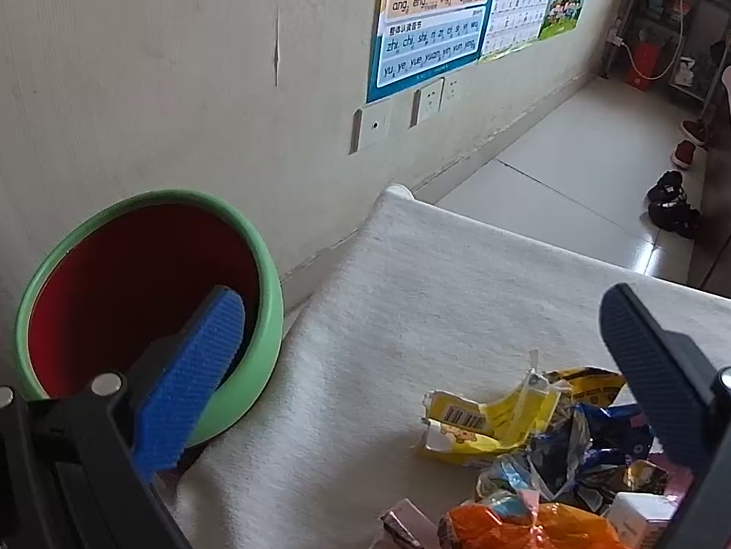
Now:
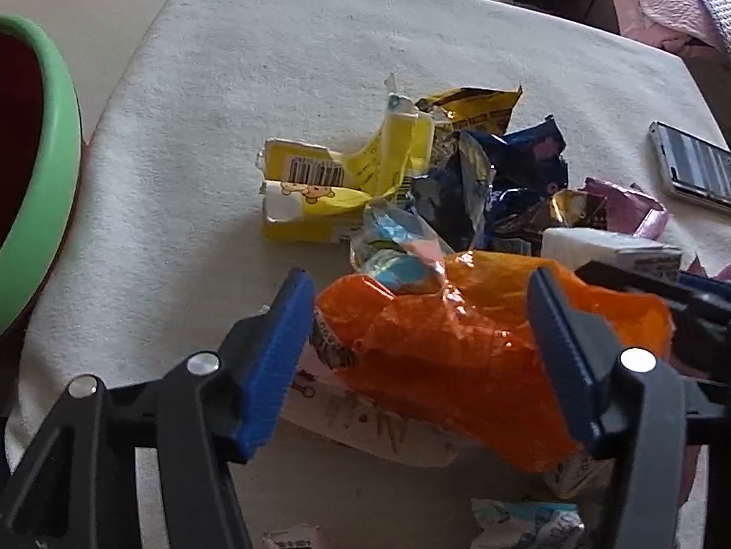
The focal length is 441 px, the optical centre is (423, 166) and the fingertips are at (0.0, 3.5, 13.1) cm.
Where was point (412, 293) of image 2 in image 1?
[513, 522]
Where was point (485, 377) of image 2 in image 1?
out of view
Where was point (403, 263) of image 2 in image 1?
[512, 501]
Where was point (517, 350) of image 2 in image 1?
out of view
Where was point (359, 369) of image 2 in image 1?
out of view
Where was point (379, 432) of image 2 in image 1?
out of view
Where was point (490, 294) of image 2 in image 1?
[560, 532]
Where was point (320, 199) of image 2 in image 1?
[465, 442]
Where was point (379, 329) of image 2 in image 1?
[485, 539]
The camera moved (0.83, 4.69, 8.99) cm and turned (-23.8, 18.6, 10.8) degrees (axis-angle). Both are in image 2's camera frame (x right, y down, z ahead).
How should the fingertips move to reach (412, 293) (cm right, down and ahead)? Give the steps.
Same point in image 1: (513, 522)
Lens distortion: too large to triangulate
Depth ≈ 13.2 cm
Right of the camera = (x - centre x) · depth / focal length = (412 - 423) · 13.2 / 441 = -0.3 cm
Down from the camera = (y - centre y) · depth / focal length = (293 - 166) · 13.2 / 441 = 3.8 cm
Offset = (right, down, depth) - fingertips = (-0.3, 3.8, 13.2) - (0.0, 3.5, 13.1) = (-0.3, 0.3, 0.1) cm
Between the fingers? yes
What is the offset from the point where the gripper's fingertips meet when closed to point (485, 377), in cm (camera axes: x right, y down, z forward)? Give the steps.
Same point in image 1: out of view, so can't triangulate
Depth ≈ 11.6 cm
Right of the camera ≈ 1.8 cm
Down from the camera ≈ 6.1 cm
Offset = (right, down, depth) - fingertips = (1.8, 6.1, 11.6) - (0.0, 3.5, 13.1) = (1.8, 2.6, -1.5) cm
Between the fingers? no
